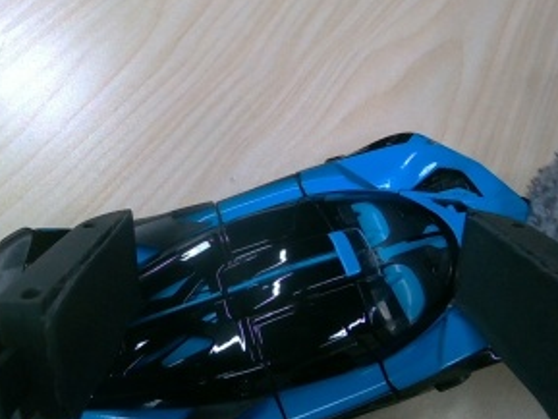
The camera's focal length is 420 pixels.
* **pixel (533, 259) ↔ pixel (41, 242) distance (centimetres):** 9.7
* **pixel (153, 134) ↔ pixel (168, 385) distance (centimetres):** 10.0
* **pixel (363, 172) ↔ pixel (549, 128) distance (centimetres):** 8.7
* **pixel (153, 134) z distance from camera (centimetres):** 16.1
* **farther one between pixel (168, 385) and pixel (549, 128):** pixel (549, 128)
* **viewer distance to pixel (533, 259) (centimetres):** 7.1
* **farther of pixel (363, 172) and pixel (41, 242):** pixel (363, 172)
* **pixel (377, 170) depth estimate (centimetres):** 12.0
